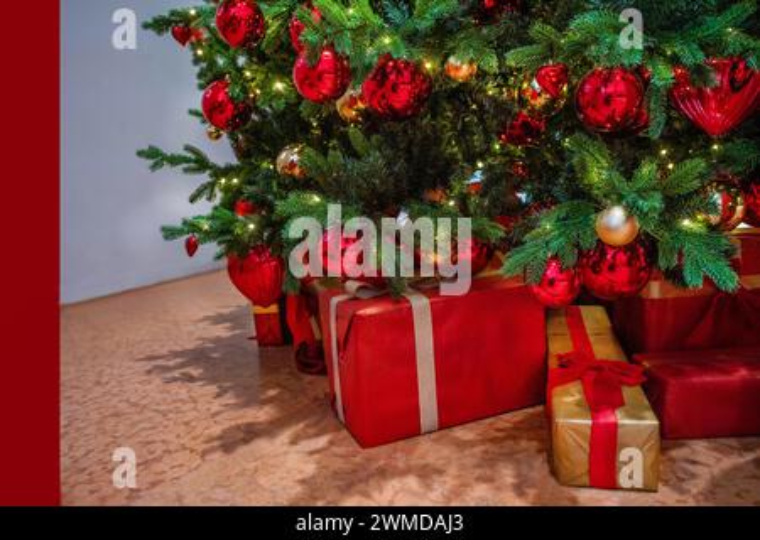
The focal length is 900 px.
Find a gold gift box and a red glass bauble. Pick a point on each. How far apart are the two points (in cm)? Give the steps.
Gold gift box: pixel (580, 414), depth ≈ 158.9 cm
Red glass bauble: pixel (396, 88), depth ≈ 160.2 cm
Difference across the image ≈ 66.4 cm
Depth difference = 160.2 − 158.9 = 1.3 cm
Distance = √(difference across the image² + depth difference²) = √(66.4² + 1.3²) = 66.4 cm
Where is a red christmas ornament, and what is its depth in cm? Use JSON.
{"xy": [615, 270], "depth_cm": 152.6}
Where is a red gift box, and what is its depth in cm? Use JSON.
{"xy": [433, 358], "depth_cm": 177.4}
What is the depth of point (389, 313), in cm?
172.1
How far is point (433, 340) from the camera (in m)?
1.763
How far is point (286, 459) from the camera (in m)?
1.741
